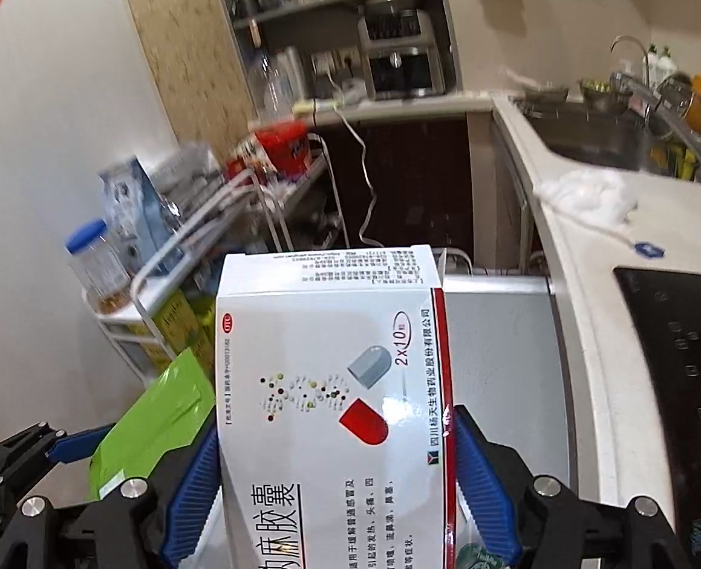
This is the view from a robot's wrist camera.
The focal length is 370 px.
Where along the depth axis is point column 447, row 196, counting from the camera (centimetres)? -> about 140.0 centimetres
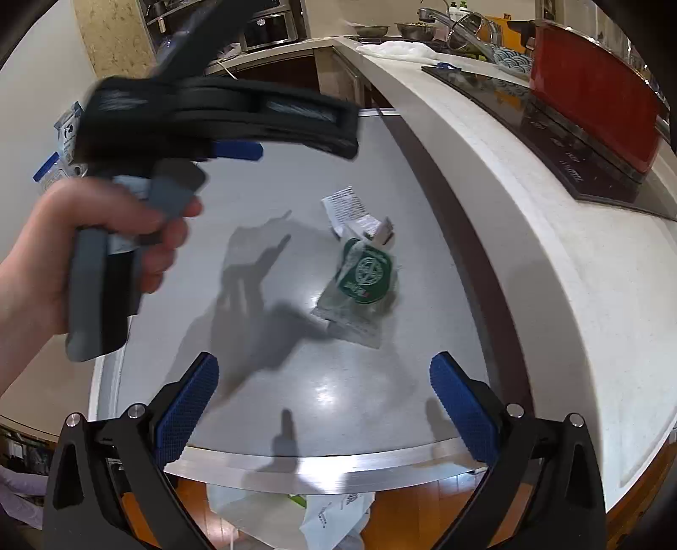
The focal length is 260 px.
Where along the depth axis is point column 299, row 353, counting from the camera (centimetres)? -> about 19.6 centimetres
